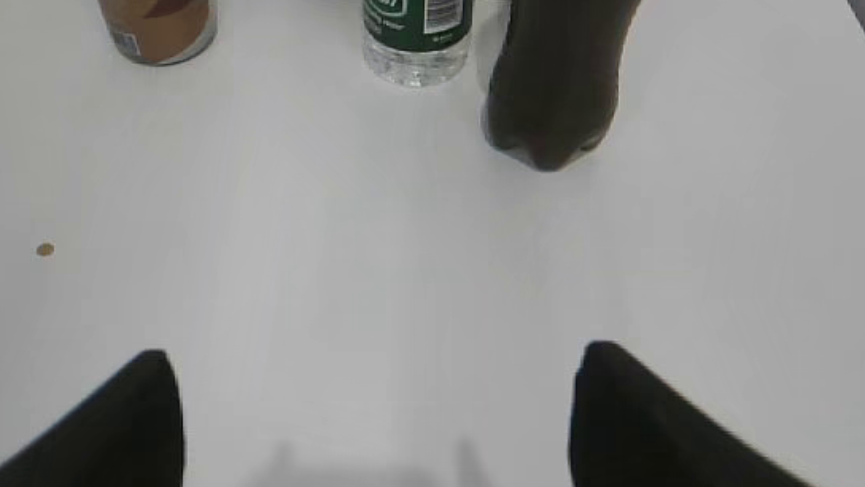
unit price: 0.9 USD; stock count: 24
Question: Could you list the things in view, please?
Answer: Brown container, green-labelled clear bottle, dark bottle-like object, small brown spot, white table, two gripper fingers

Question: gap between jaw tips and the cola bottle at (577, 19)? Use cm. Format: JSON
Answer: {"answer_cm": 22.2}

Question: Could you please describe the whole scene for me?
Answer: A white tabletop fills most of the view, with the lower parts of a brown container, a clear bottle with a green label and a dark bottle-like object along the top edge. A small brown spot is on the left side of the surface. Two dark gripper fingers reach in from the bottom corners.

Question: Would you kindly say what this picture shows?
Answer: It shows a mostly empty white surface seen from a gripper, with a few drink containers partly visible at the top.

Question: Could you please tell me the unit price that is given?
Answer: 0.9 USD

